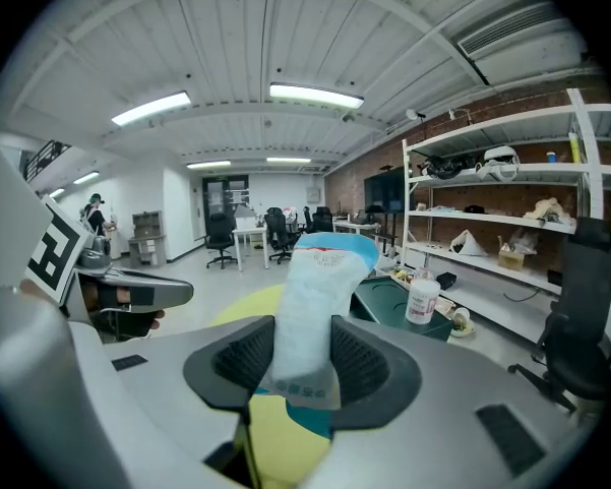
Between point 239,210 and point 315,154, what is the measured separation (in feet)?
10.885

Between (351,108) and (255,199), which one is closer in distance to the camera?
(351,108)

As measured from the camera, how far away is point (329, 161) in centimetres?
528.8

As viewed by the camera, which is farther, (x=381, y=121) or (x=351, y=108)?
(x=381, y=121)

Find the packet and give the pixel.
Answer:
[314, 304]

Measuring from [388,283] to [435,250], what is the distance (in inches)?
67.25

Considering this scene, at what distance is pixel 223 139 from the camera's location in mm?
3177

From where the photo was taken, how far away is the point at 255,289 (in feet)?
7.256

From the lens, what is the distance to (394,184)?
2312mm

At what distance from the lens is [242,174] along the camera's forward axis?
5.358 m

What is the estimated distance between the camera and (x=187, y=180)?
13.313 ft

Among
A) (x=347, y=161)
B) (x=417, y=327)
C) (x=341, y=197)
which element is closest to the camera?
(x=417, y=327)

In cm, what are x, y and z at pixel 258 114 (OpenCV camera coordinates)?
(-80.5, -225.9, 214.1)

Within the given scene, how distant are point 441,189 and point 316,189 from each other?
15.676ft

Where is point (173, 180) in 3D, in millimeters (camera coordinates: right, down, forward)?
(-3692, -1787, 3336)

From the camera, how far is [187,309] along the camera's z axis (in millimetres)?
1605

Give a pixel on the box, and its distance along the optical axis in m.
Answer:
(392, 302), 0.336 m

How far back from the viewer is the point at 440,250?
147.6 cm

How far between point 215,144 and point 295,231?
338.3cm
